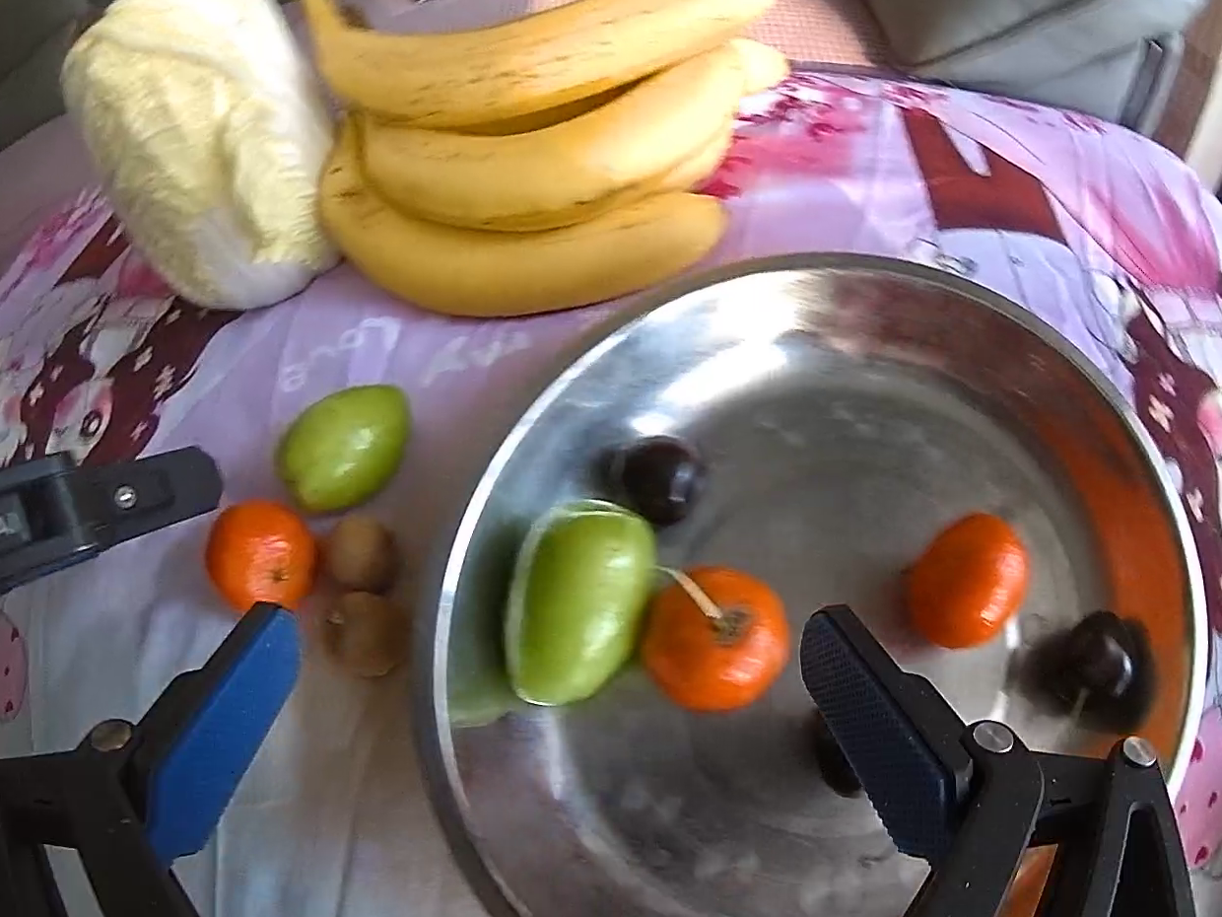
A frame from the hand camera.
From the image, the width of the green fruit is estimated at four centimetres.
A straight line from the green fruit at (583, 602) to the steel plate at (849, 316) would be thirteen centimetres long.
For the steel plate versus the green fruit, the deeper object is the steel plate.
